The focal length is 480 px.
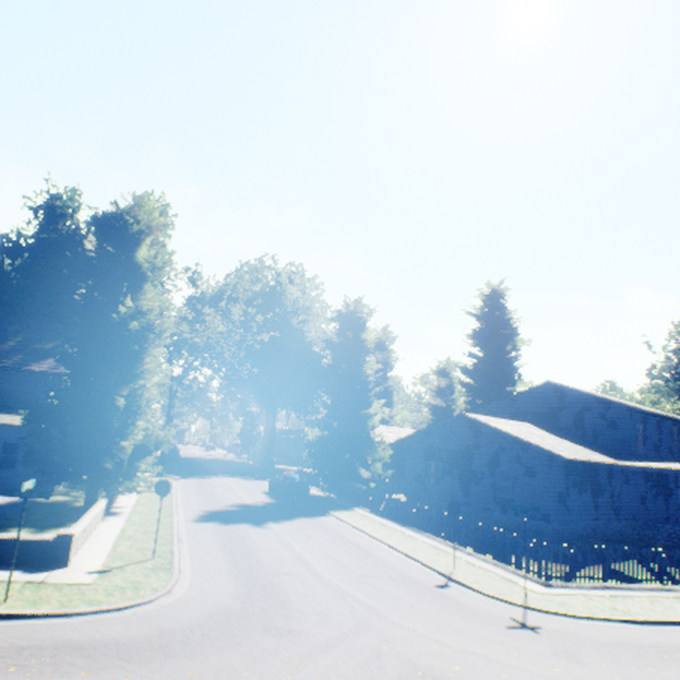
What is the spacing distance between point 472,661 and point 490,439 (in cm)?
2095

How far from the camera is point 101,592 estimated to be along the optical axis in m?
10.8

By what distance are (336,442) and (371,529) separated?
12.6m

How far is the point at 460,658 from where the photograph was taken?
9.98m

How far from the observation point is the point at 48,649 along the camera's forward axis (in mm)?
8022

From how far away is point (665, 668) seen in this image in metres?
10.8

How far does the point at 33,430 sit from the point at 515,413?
33.9 m

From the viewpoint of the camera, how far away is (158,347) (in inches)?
972

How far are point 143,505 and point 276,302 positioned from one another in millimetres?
45244

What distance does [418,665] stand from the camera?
30.8 feet

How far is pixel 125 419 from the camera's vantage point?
21385 millimetres

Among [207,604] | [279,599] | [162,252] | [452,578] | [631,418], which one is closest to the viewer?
[207,604]

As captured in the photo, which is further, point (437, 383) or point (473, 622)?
point (437, 383)

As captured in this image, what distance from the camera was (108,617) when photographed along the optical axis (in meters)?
9.64

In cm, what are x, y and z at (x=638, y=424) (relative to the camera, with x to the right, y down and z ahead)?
(1999, 573, 3464)

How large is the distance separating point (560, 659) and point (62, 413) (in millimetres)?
20970

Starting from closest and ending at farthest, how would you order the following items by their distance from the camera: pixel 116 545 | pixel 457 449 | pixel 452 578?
pixel 116 545 → pixel 452 578 → pixel 457 449

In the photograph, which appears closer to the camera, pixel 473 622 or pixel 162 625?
pixel 162 625

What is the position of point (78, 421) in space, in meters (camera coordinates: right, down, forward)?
(-12.02, 3.75, 20.99)

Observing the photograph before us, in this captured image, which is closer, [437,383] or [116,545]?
[116,545]

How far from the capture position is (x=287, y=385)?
64551 millimetres

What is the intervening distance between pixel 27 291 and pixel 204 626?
1460 inches

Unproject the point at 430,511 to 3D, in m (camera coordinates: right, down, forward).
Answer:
(4.41, 8.65, 24.77)
